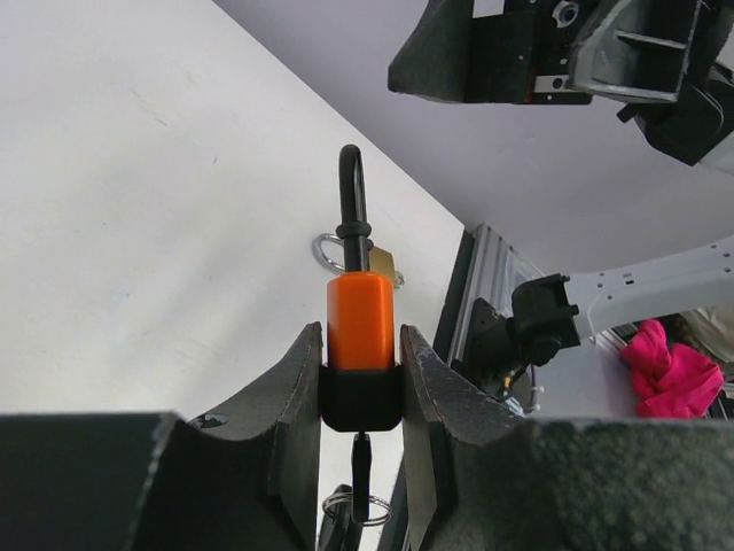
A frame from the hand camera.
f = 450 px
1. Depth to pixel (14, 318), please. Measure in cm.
31.5
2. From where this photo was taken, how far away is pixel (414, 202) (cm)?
73.0
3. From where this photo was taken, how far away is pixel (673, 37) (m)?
0.205
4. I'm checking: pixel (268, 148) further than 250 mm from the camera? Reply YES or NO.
YES
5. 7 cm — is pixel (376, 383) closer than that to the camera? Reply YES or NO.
NO
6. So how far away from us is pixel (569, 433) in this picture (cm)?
3.3
